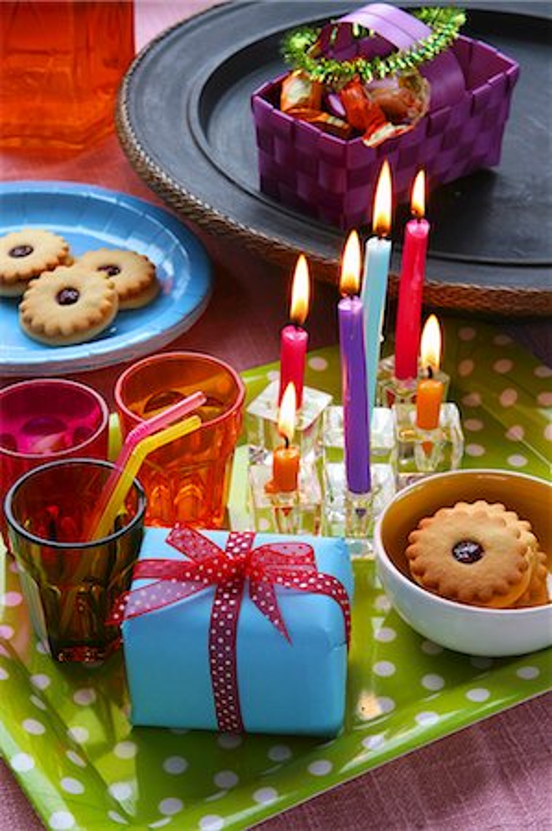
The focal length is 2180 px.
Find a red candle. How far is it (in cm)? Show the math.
Location: (412, 285)
Opposite edges: (403, 379), (421, 170)
Span in the image = √((421 − 403)² + (379 − 170)²) = 210 px
Real span ≈ 12.1 cm
Depth = focal length × real span ÷ span in the image = 2180 × 12.1 ÷ 210 = 125.6 cm
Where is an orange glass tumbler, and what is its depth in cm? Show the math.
Location: (196, 453)
Opposite edges: (176, 353), (196, 527)
Span in the image = √((196 − 176)² + (527 − 353)²) = 175 px
Real span ≈ 9.9 cm
Depth = focal length × real span ÷ span in the image = 2180 × 9.9 ÷ 175 = 123.3 cm
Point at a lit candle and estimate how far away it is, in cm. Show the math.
Location: (353, 372)
Opposite edges: (351, 231), (359, 492)
Span in the image = √((359 − 351)² + (492 − 231)²) = 261 px
Real span ≈ 14.1 cm
Depth = focal length × real span ÷ span in the image = 2180 × 14.1 ÷ 261 = 117.8 cm
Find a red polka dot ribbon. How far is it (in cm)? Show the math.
Location: (229, 597)
Opposite edges: (113, 610), (340, 584)
Span in the image = √((340 − 113)² + (610 − 584)²) = 228 px
Real span ≈ 11.7 cm
Depth = focal length × real span ÷ span in the image = 2180 × 11.7 ÷ 228 = 111.9 cm
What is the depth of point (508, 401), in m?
1.337
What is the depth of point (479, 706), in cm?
112.6
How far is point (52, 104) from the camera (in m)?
1.643
